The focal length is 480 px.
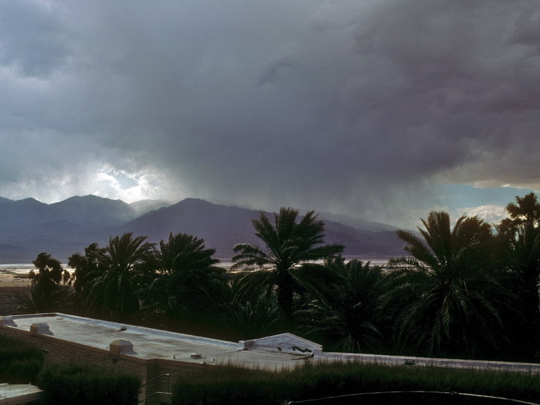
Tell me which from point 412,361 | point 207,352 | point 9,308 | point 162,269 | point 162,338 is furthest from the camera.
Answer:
point 9,308

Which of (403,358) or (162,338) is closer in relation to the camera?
(403,358)

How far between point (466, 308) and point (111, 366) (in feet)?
38.2

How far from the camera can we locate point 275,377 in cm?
931

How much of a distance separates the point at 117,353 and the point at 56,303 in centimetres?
2279

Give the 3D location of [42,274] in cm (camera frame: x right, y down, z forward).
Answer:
(-1594, 505, 3319)

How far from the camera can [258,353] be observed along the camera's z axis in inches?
577

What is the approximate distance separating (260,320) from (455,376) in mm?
14845

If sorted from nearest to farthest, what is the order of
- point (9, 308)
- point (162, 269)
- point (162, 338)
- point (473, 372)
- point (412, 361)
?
1. point (473, 372)
2. point (412, 361)
3. point (162, 338)
4. point (162, 269)
5. point (9, 308)

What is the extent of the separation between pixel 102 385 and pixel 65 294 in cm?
2628

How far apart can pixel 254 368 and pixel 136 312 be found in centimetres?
1845

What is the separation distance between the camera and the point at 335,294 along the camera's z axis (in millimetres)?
21049

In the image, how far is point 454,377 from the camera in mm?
8977

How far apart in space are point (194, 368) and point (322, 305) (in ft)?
34.6

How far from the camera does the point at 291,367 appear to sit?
11685 mm

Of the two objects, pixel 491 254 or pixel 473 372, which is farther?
pixel 491 254

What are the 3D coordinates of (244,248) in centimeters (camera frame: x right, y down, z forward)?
(-134, 236, 2452)

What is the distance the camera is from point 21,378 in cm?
1329

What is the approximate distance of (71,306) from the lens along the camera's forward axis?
3256 centimetres

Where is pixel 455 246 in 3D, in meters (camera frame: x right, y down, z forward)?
(6.97, 1.67, 17.99)

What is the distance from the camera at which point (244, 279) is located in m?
23.4

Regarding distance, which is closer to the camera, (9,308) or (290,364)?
(290,364)

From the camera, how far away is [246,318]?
23.6 meters
